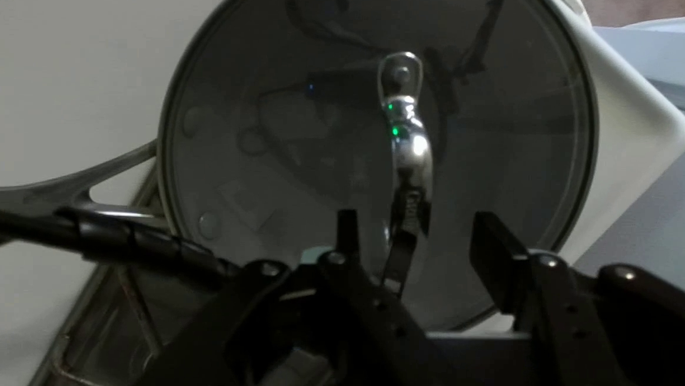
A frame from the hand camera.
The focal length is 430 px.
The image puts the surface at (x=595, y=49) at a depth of 27.6 cm.
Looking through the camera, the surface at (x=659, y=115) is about 29.6 cm away.
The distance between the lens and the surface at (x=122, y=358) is 33.8 cm.
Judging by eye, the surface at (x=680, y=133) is 30.1 cm from the camera.
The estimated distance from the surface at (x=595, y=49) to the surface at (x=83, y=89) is 31.7 cm.
